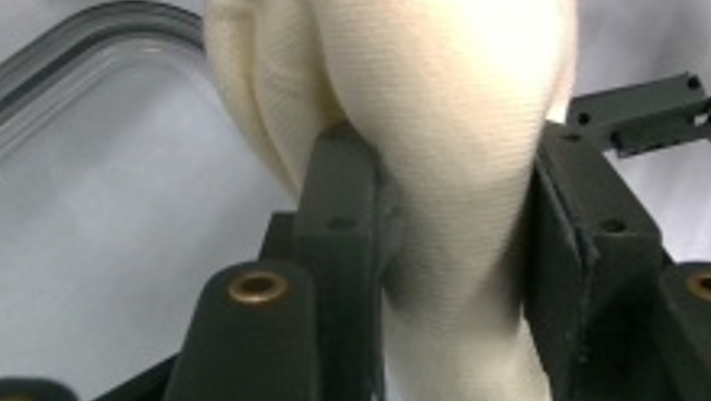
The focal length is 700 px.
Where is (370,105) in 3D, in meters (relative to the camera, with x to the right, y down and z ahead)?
(0.002, -0.012, 0.083)

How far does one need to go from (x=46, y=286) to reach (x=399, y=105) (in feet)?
0.341

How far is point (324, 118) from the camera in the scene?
0.093 metres

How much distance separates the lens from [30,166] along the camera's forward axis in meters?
0.155

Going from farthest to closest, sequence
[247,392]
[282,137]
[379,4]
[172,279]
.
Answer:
[172,279]
[282,137]
[379,4]
[247,392]

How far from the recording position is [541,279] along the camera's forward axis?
87 mm

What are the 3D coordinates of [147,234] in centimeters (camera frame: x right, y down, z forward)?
(-4.8, 0.7, 16.4)

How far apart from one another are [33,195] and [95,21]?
0.142 ft

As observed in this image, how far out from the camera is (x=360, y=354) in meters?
0.071

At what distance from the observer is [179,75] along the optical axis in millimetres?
174

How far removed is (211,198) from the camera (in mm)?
173

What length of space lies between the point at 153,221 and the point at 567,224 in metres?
0.112

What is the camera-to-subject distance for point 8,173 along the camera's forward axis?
0.500 ft

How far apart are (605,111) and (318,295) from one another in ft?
0.416

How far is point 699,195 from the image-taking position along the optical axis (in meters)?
0.260

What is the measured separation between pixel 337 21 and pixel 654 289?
0.045 m

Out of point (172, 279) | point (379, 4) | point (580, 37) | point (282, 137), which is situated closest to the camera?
point (379, 4)

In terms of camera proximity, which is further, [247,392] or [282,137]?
[282,137]

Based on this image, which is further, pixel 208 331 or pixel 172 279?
pixel 172 279

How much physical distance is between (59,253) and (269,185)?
51 mm

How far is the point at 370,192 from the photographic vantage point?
7.8 centimetres

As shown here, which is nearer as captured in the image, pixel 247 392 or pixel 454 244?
pixel 247 392

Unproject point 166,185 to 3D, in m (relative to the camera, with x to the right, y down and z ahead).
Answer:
(-0.045, -0.004, 0.168)
